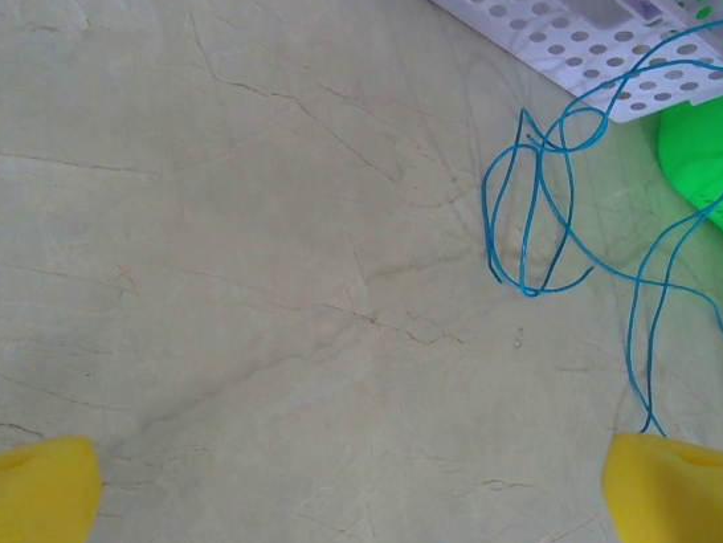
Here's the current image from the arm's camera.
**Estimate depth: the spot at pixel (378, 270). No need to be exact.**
Approx. 0.23 meters.

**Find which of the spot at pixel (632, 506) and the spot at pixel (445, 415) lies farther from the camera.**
The spot at pixel (445, 415).

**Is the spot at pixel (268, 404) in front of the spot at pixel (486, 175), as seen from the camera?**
Yes.

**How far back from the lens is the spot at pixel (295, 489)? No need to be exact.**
Approx. 0.20 meters.

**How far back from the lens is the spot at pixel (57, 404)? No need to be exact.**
Approx. 0.16 meters.

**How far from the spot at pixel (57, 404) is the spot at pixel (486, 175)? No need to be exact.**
Approx. 0.22 meters.

